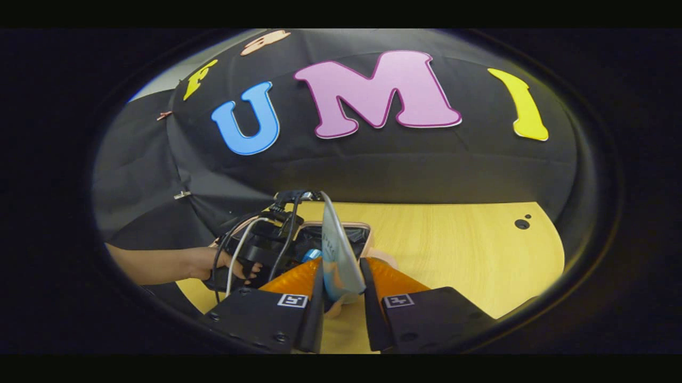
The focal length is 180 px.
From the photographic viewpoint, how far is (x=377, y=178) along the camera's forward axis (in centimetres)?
49.4

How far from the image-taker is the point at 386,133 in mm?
390

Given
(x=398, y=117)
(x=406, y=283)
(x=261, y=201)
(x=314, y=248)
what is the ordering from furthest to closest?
(x=261, y=201)
(x=314, y=248)
(x=398, y=117)
(x=406, y=283)

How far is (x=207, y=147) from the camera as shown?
57.3 centimetres

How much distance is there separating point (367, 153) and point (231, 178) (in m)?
0.61

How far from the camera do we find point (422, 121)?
0.34 m

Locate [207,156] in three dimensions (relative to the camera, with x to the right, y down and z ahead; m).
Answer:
(-0.638, -0.214, 0.600)

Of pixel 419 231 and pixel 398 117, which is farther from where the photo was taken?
pixel 419 231

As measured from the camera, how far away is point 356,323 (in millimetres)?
230

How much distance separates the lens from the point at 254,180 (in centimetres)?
62.5

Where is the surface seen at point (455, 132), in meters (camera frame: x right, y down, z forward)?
(0.281, -0.177, 0.325)

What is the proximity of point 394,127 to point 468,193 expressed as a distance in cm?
32.7

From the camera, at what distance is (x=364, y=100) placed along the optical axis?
34.9cm

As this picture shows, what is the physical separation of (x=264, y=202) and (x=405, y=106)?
672 millimetres

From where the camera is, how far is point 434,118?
0.32m

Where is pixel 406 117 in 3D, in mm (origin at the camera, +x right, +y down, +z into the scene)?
(154, -212, 345)

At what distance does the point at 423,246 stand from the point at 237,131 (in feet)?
2.35

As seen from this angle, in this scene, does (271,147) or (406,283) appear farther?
(271,147)

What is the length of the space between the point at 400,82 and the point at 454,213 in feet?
1.45

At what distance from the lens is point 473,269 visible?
255 millimetres

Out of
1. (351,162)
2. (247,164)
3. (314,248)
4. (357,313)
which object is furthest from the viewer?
(247,164)

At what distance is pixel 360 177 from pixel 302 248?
0.938 ft

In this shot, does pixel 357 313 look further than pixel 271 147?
No
